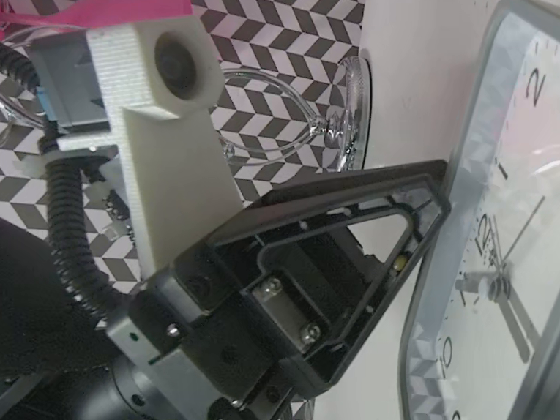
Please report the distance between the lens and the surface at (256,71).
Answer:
591 millimetres
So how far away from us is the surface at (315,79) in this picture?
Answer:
616 millimetres
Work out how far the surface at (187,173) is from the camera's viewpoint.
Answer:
208 millimetres
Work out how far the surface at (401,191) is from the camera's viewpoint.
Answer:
170 millimetres
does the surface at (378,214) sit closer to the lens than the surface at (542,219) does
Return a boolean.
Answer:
false
